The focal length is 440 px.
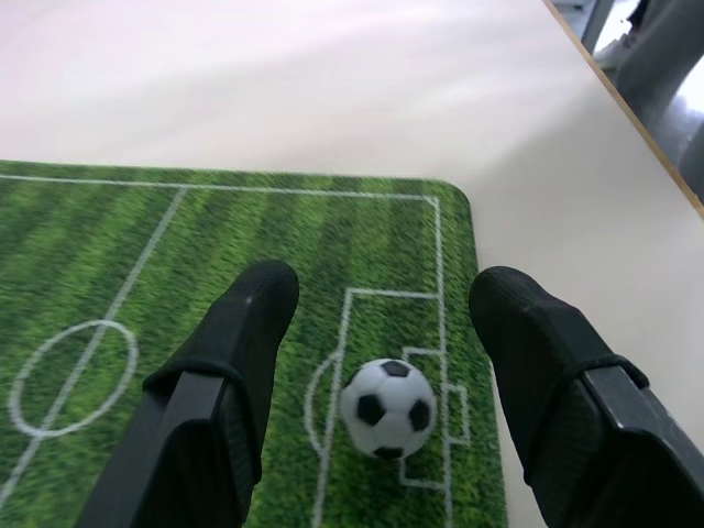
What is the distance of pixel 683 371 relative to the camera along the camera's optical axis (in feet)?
0.404

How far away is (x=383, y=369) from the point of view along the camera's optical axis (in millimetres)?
116

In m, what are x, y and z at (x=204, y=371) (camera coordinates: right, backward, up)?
(-0.023, -0.066, -0.016)

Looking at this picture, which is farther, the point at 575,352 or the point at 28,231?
the point at 28,231

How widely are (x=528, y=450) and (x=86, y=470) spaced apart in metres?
0.110

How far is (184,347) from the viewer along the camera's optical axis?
7.1 centimetres

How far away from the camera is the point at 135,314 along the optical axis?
0.492 feet

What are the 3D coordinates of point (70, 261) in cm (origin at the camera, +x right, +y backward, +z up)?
(-11.3, -17.2, 0.2)

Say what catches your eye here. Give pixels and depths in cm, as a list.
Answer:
- soccer ball (386, 406): 10.8 cm

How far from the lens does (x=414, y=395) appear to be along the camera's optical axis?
11.0 centimetres

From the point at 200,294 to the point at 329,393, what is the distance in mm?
62

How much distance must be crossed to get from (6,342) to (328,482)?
12.0 centimetres

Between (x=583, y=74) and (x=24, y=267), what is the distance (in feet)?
1.027

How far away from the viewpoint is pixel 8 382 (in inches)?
5.26

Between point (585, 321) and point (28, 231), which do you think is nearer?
point (585, 321)

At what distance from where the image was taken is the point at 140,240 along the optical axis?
178 millimetres

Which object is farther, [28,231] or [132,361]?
[28,231]

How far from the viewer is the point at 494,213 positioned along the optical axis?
0.176 metres
